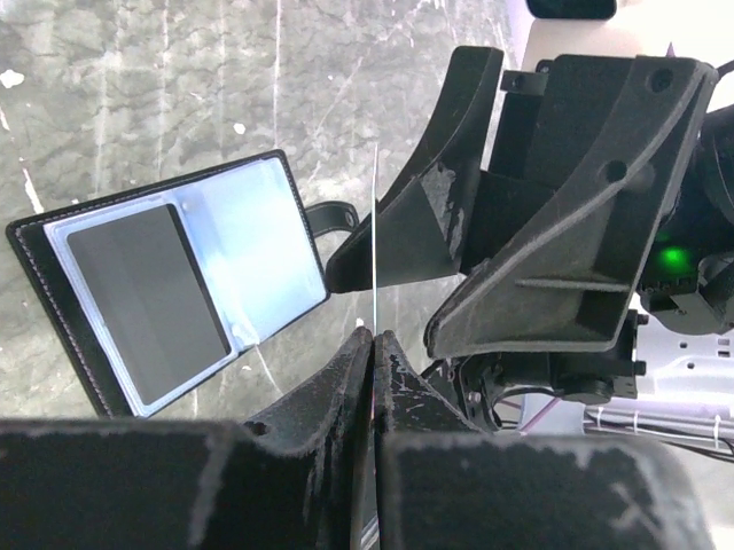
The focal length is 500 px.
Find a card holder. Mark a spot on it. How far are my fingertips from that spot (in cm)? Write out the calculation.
Where the fingertips would meet: pixel (374, 336), depth ≈ 14.9 cm
Card holder: pixel (143, 260), depth ≈ 23.6 cm
Forward = object depth - fingertip depth = 23.6 - 14.9 = 8.7 cm
Right of the fingertips ≈ -11.4 cm
Down from the fingertips ≈ -2.6 cm
Distance = √(forward² + right² + down²) = √(8.7² + (-11.4)² + (-2.6)²) = 14.6 cm
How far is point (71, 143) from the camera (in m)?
0.220
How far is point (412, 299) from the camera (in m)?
0.430
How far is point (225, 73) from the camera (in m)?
0.287
